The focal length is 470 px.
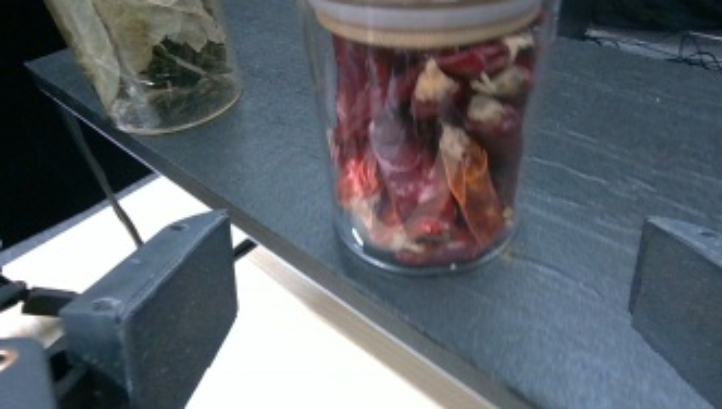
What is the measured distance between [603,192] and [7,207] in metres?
1.40

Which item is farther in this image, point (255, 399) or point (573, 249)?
point (255, 399)

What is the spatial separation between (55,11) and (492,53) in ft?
0.58

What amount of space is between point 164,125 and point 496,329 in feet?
0.55

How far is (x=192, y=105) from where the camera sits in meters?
0.21

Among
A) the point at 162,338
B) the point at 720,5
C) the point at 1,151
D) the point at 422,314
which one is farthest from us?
the point at 720,5

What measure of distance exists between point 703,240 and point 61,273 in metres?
0.52

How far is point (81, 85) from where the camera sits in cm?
26.1

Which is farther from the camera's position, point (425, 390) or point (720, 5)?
point (720, 5)

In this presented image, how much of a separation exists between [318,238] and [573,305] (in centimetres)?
8.0

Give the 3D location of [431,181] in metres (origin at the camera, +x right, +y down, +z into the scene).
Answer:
(0.019, -0.006, 0.124)

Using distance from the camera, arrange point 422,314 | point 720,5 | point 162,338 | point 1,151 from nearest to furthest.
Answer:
1. point 162,338
2. point 422,314
3. point 1,151
4. point 720,5

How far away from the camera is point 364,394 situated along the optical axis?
1.114 ft

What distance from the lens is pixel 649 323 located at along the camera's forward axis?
0.282ft

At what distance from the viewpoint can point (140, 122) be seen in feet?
0.70

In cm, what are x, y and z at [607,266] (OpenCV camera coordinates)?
(7.4, 1.8, 13.6)

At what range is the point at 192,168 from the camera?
0.639 ft

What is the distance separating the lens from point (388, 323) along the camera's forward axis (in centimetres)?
13.9

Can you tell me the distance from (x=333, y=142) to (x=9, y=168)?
1.32m

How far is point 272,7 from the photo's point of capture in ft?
1.08

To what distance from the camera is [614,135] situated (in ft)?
0.60

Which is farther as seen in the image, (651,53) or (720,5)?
(651,53)

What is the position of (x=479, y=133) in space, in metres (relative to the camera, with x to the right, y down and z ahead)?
(0.029, -0.017, 0.115)
